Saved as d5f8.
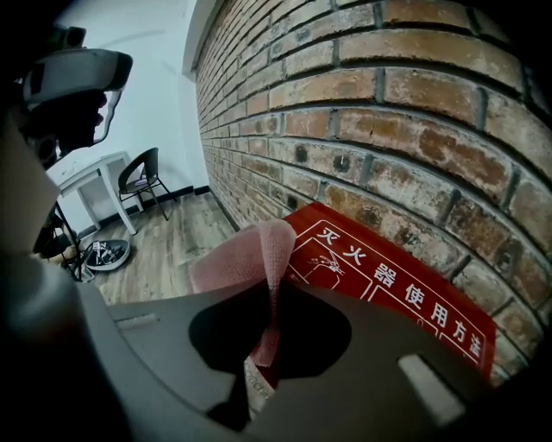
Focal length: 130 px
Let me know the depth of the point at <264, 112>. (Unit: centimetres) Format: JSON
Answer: {"value_cm": 27.4}
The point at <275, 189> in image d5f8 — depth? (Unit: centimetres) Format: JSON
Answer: {"value_cm": 35.6}
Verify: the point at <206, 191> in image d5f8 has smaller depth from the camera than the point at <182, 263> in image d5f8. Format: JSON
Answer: {"value": false}
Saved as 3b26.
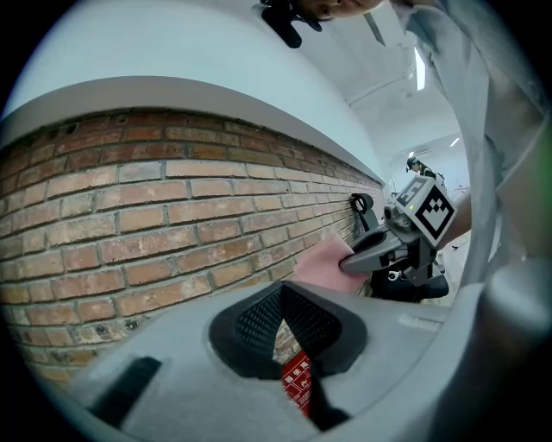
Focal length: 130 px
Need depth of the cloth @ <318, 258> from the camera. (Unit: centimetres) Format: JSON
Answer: {"value_cm": 20.6}
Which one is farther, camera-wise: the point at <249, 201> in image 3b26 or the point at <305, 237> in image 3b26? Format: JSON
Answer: {"value": "point at <305, 237> in image 3b26"}
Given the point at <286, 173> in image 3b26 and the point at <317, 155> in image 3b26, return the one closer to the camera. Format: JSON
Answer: {"value": "point at <286, 173> in image 3b26"}
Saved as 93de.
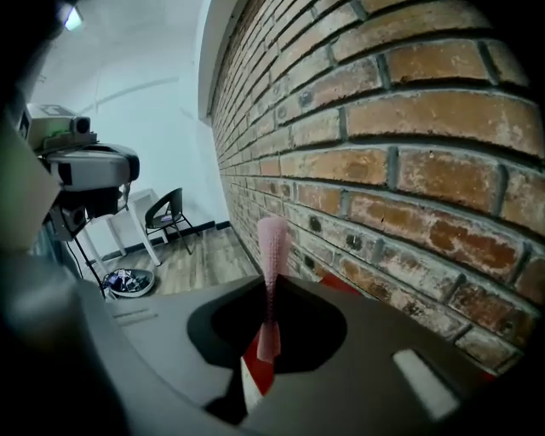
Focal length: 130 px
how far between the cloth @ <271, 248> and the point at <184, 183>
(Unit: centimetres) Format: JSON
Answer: {"value_cm": 178.2}
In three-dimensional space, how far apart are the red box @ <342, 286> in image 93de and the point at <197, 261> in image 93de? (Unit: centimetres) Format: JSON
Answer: {"value_cm": 129.8}
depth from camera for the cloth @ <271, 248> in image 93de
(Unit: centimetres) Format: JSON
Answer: {"value_cm": 10.4}
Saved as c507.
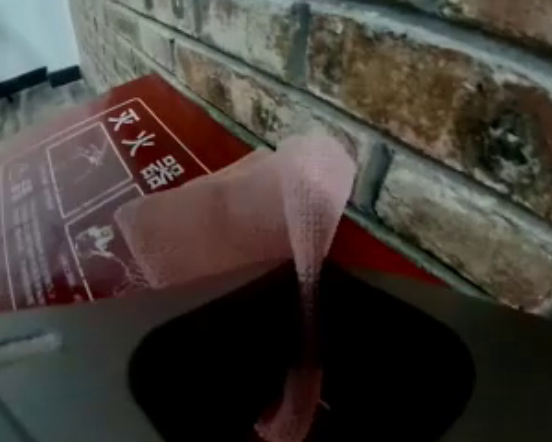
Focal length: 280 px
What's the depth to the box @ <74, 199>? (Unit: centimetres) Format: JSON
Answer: {"value_cm": 15.5}
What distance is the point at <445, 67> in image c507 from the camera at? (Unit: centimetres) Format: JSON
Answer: {"value_cm": 7.9}
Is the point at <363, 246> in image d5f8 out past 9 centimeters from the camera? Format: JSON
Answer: {"value": true}
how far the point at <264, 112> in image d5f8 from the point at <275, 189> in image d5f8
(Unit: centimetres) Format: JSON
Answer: {"value_cm": 20.4}
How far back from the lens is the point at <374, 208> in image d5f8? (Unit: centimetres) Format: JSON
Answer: {"value_cm": 16.2}
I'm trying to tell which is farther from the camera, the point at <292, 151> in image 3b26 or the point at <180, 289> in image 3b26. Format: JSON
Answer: {"value": "point at <292, 151> in image 3b26"}
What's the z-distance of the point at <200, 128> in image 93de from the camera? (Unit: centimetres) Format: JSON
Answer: {"value_cm": 127.6}
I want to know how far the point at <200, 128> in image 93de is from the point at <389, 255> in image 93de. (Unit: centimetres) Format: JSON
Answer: {"value_cm": 189.1}
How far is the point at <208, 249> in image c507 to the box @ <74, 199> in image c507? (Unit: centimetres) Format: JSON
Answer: {"value_cm": 9.4}
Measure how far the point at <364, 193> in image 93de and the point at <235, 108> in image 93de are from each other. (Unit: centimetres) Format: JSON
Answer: {"value_cm": 62.8}
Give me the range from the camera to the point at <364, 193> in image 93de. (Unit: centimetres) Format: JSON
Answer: {"value_cm": 15.2}
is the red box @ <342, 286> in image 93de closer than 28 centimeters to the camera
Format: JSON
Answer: {"value": true}
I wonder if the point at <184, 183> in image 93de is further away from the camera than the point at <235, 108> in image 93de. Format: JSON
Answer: {"value": true}
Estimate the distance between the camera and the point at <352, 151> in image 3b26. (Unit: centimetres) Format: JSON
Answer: {"value_cm": 82.5}
